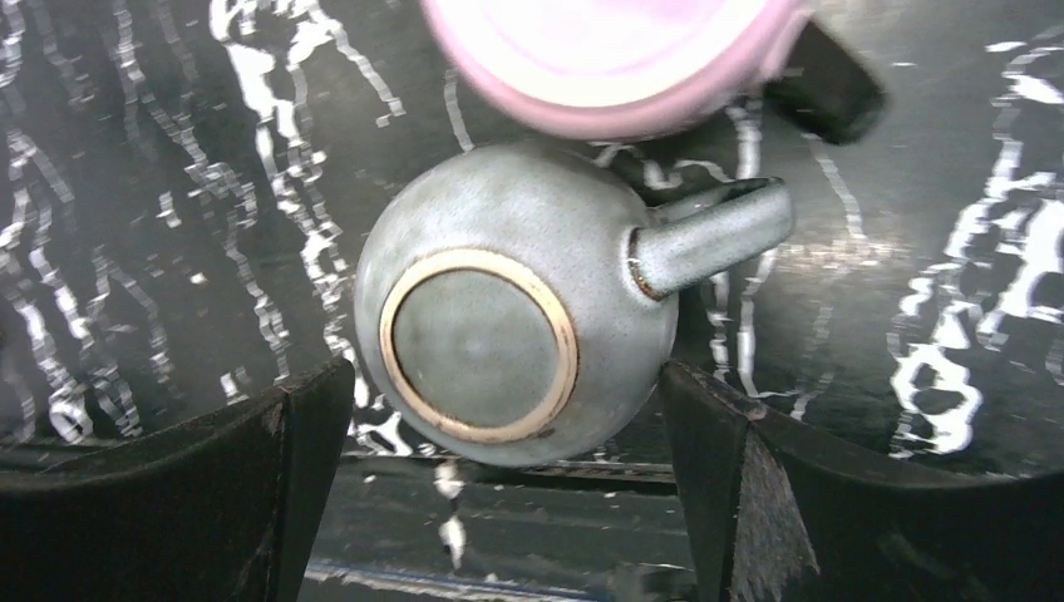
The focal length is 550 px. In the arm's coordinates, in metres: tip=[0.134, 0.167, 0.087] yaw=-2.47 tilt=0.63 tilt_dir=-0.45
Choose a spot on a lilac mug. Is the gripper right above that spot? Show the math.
Lilac mug: at (604, 69)
Spot straight below the gripper: (504, 370)
Offset right in the picture ≈ 0.026 m
Offset up in the picture ≈ 0.075 m
Picture right, in the arm's axes = (cos(yaw), sin(yaw)) = (cos(-2.47), sin(-2.47)) = (-0.783, -0.622)
Picture up, in the arm's axes = (-sin(yaw), cos(yaw)) = (0.622, -0.783)
Move = offset right × picture right + offset up × picture up = 0.026 × (-0.783, -0.622) + 0.075 × (0.622, -0.783) = (0.026, -0.075) m
Goal = tip + move = (0.134, 0.167) + (0.026, -0.075) = (0.160, 0.092) m
Distance to move = √(0.026² + (-0.075)²) = 0.079 m
Lined up (within 0.02 m)? 0.079 ≥ 0.02, so no
